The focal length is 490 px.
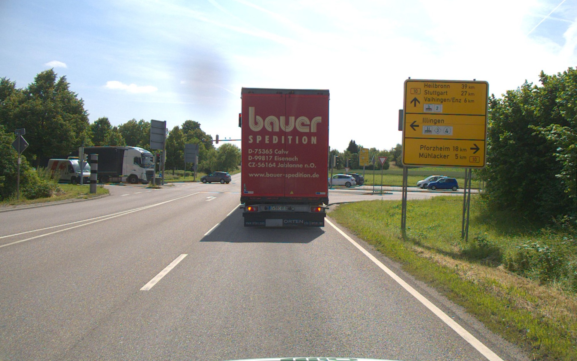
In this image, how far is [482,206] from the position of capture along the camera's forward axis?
21.5 metres

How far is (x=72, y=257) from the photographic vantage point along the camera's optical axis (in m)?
9.01

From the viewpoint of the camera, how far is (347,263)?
8680 millimetres

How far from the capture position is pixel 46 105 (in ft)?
136

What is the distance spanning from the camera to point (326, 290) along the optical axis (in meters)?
6.57

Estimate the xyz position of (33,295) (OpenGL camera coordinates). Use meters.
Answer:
(-3.23, -1.40, -6.03)

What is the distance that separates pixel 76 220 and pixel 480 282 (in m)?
13.2

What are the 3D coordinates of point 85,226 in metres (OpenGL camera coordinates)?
(-5.98, -1.34, -13.95)

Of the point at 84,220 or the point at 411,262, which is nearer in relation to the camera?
the point at 411,262

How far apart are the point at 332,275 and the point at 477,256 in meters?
6.30

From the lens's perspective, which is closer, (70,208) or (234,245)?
(234,245)

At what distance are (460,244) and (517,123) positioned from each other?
5979 millimetres

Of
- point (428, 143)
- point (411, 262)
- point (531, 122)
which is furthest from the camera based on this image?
point (531, 122)

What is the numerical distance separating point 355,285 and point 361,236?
5850 mm

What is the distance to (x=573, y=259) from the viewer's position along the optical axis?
924 centimetres

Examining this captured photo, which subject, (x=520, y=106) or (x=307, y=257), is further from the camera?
(x=520, y=106)

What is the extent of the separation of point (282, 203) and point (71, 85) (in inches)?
1432

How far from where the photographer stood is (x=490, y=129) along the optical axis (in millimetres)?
16498

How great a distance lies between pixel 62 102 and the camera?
142 feet

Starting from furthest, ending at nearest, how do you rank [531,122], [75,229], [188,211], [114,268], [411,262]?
[188,211], [531,122], [75,229], [411,262], [114,268]

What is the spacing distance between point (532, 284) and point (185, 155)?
7326 centimetres

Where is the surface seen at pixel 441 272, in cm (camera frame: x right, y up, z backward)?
(233, -142, -762)

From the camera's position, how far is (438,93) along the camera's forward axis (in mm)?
14683
